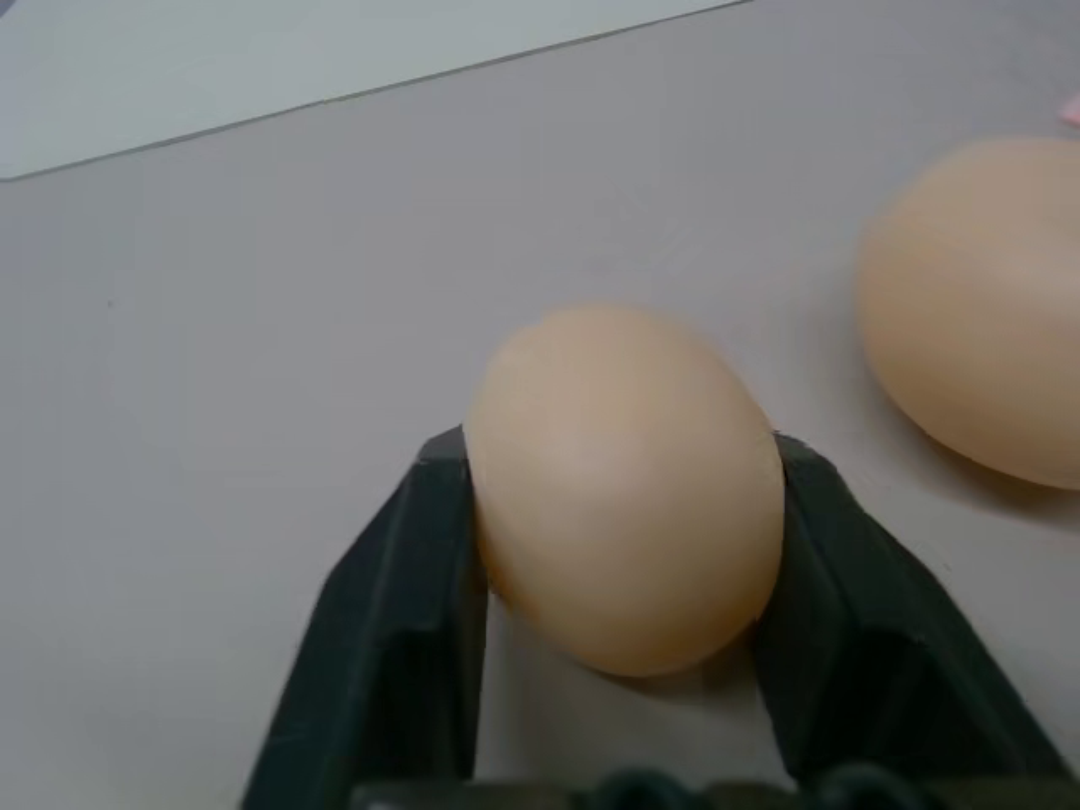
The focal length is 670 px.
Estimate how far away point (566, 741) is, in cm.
7.9
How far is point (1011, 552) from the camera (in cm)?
8.1
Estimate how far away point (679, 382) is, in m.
0.07
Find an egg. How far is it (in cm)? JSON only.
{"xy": [625, 459], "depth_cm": 6.6}
